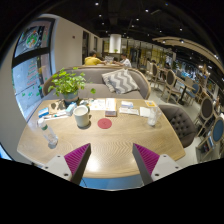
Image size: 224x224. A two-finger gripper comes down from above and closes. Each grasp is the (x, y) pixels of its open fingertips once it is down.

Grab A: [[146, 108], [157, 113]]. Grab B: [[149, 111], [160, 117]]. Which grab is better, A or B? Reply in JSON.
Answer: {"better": "B", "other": "finger_hits_object"}

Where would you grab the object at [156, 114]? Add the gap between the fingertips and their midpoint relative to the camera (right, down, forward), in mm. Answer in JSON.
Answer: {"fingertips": [[149, 111], [160, 116]], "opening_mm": 90, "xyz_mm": [279, 14, 521]}

